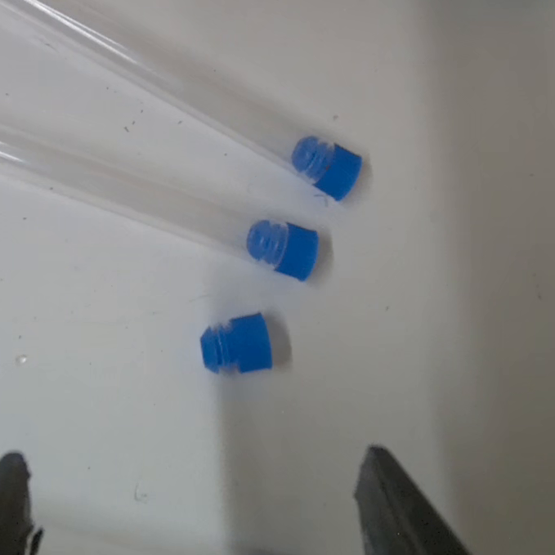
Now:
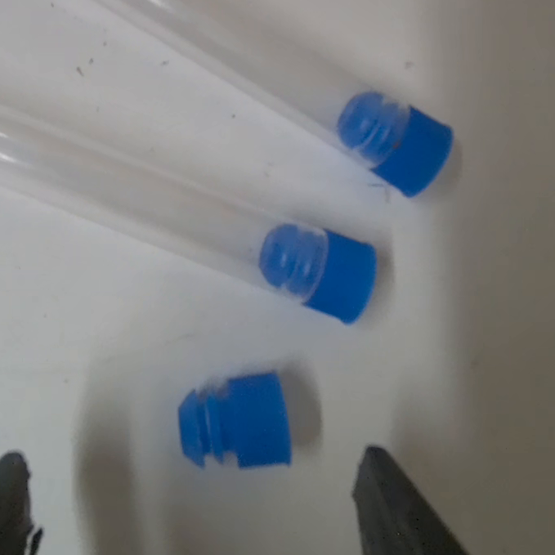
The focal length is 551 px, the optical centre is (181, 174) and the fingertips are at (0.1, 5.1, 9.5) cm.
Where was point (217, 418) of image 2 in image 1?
[225, 344]
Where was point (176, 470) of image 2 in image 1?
[200, 375]
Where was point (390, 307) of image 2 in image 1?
[331, 272]
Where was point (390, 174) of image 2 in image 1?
[325, 187]
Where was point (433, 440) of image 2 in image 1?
[365, 357]
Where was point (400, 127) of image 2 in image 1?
[329, 157]
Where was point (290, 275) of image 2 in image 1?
[266, 252]
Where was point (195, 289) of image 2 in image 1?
[206, 264]
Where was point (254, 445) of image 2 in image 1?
[249, 358]
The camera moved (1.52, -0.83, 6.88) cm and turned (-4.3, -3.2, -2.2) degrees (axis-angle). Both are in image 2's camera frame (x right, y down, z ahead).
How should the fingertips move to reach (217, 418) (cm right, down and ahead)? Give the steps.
In image 1: (225, 344)
Lens distortion: small
Without the rotation = (225, 344) rotated by (4.3, 3.2, 2.2) degrees = (249, 303)
Disparity in y = 303 - 418 = -115 px
Pixels from centre = 303 - 174 = 129 px
Depth = (focal length · move down - pixels from centre · move ahead) / disparity = (551 · (-0.83) - 129 · 6.88) / (-115) = (-457.33 - 887.52) / (-115) = -1344.85 / (-115) = 11.7 cm
Right of the camera ≈ 0.8 cm
Down from the camera ≈ 4.9 cm
Offset = (right, down, depth) - fingertips = (0.8, 4.9, 11.7) - (0.1, 5.1, 9.5) = (0.7, -0.2, 2.2) cm
Would closing now pinch that exact spot? no
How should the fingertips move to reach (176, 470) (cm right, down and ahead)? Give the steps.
In image 1: (200, 375)
Lens distortion: small
Without the rotation = (200, 375) rotated by (4.3, 3.2, 2.2) degrees = (223, 331)
Disparity in y = 331 - 470 = -139 px
Pixels from centre = 331 - 174 = 157 px
Depth = (focal length · move down - pixels from centre · move ahead) / disparity = (551 · (-0.83) - 157 · 6.88) / (-139) = (-457.33 - 1080.16) / (-139) = -1537.49 / (-139) = 11.1 cm
Right of the camera ≈ -0.1 cm
Down from the camera ≈ 5.6 cm
Offset = (right, down, depth) - fingertips = (-0.1, 5.6, 11.1) - (0.1, 5.1, 9.5) = (-0.2, 0.5, 1.6) cm
Would closing now pinch that exact spot? maybe
